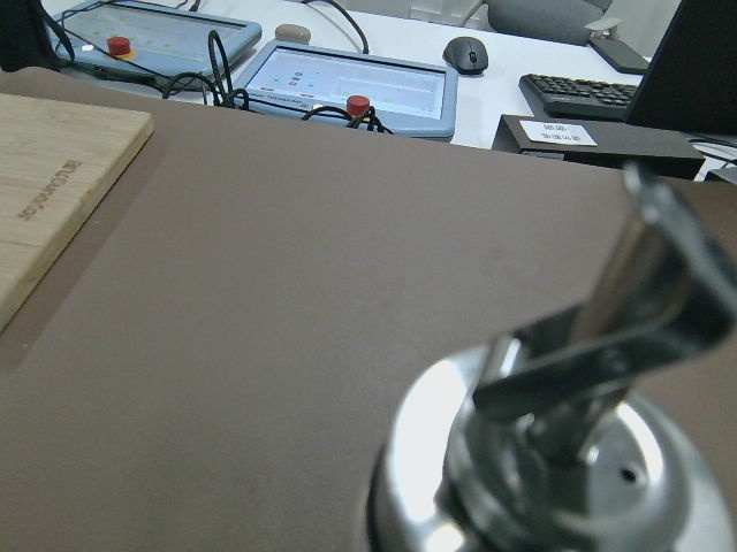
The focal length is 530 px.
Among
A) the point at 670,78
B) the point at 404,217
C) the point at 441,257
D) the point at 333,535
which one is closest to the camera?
the point at 333,535

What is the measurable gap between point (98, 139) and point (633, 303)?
15.74 inches

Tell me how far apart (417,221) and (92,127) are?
26.1cm

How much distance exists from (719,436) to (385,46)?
0.824m

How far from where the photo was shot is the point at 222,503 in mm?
230

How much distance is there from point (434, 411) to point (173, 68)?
0.684 m

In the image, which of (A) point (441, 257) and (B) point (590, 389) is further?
(A) point (441, 257)

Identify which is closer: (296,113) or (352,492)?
(352,492)

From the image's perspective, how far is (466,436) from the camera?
0.503ft

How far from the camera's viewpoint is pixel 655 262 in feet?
0.368

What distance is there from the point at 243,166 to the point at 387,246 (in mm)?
141

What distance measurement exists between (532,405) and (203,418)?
0.574ft

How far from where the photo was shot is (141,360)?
279mm

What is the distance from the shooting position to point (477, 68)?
2.897 feet

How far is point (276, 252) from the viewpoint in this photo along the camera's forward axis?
13.93 inches

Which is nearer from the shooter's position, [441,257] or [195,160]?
[441,257]

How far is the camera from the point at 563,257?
1.265ft

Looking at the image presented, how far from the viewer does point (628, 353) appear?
120mm

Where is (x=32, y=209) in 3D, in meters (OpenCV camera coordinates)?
(-0.211, -0.040, 0.332)

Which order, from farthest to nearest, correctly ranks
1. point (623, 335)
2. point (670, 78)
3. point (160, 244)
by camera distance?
point (670, 78) → point (160, 244) → point (623, 335)

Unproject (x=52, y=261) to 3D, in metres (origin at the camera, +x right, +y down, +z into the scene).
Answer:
(-0.190, -0.008, 0.319)

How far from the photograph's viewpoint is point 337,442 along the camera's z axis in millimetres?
257

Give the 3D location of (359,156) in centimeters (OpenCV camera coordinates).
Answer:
(-0.9, -10.0, 45.4)
